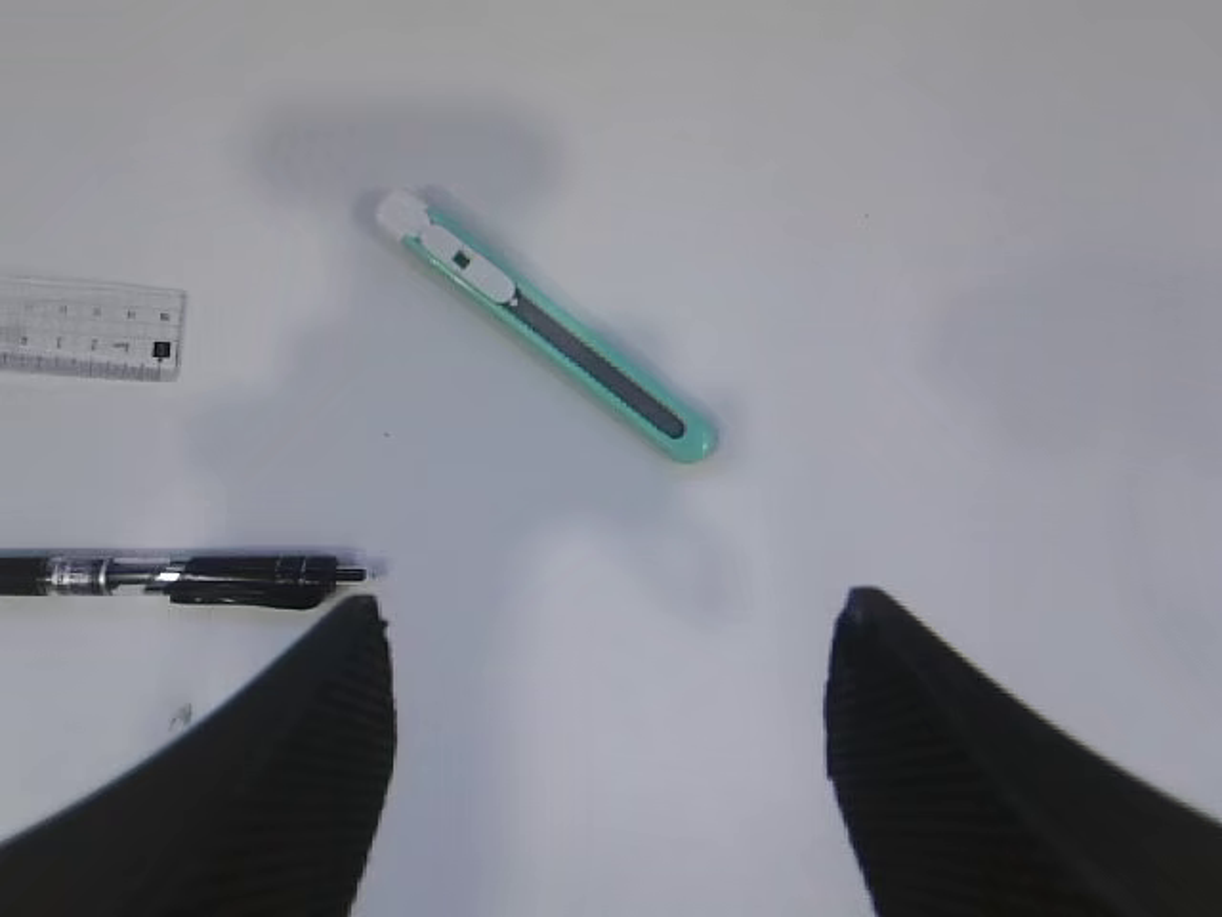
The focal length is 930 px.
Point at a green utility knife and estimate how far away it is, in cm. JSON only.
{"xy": [608, 373], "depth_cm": 29.2}
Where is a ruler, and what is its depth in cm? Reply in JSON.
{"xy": [62, 325], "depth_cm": 29.7}
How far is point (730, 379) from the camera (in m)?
0.301
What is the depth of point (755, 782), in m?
0.286
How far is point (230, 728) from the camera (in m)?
0.085
